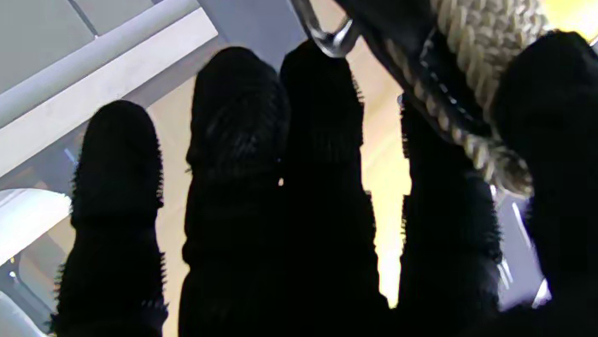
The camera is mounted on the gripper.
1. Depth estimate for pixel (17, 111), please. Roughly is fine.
12 inches
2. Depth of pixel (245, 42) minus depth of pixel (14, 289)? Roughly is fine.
3 inches
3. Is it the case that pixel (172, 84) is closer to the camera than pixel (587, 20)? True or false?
true
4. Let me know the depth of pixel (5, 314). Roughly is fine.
13 inches
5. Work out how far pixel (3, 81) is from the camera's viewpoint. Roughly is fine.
12 inches
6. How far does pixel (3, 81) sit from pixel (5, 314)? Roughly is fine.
6 inches
